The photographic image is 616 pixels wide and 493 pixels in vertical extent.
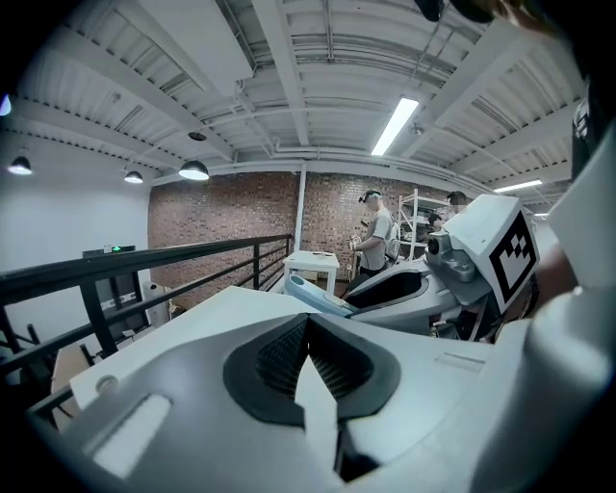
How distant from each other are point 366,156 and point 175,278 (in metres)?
6.23

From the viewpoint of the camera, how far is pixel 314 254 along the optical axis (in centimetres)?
200.3

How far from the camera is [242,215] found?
3.28 m

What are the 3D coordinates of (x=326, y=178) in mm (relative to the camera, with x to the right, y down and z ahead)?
(408, -1420, 2978)

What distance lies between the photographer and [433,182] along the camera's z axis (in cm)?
264.7

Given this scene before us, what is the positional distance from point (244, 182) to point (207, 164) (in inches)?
60.84

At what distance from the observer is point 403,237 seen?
273.3 cm

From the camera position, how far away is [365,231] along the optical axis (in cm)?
297.0

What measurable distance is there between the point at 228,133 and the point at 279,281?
317.3 centimetres

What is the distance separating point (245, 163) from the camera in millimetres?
2988

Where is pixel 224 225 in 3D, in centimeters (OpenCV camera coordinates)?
(-208.5, -45.9, 334.6)

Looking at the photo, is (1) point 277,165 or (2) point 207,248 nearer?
(2) point 207,248

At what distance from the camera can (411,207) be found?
9.081 feet

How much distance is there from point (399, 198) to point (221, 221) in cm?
425.9

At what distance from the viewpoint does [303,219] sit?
3101 mm

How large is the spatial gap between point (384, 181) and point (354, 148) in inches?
38.70

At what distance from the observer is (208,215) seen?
133.18 inches

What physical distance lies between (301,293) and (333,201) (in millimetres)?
3059

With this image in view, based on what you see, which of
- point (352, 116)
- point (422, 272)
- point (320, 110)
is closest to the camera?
point (422, 272)

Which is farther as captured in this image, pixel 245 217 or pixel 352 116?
pixel 245 217

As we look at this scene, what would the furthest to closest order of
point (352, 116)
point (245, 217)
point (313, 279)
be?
1. point (245, 217)
2. point (313, 279)
3. point (352, 116)

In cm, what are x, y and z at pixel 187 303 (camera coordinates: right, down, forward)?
(-369.6, 183.6, 351.7)

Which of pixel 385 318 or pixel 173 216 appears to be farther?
pixel 173 216
